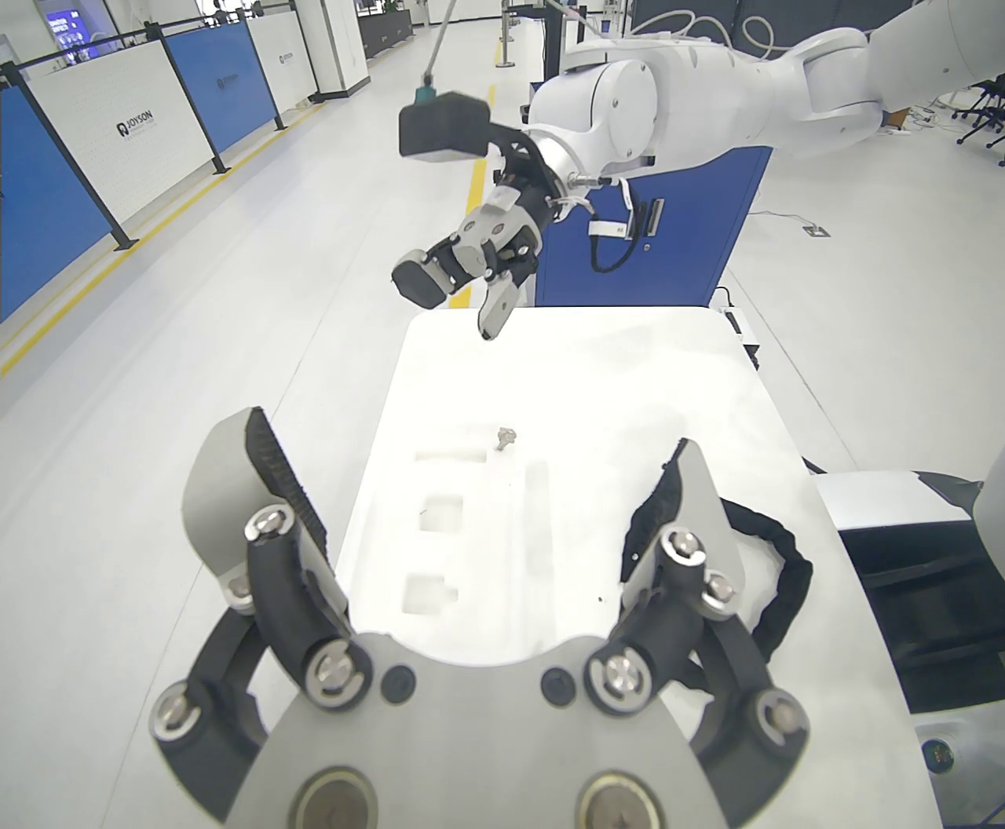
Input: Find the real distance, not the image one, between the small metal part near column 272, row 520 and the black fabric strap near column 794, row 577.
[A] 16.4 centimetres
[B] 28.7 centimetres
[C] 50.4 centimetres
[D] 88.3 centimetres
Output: [C] 50.4 centimetres
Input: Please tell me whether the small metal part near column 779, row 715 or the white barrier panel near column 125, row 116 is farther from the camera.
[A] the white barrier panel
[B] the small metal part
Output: [A] the white barrier panel
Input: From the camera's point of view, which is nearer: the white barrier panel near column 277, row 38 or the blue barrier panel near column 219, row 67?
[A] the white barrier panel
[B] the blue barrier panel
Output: [B] the blue barrier panel
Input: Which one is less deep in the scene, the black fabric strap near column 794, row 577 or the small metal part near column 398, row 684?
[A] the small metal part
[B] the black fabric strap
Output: [A] the small metal part
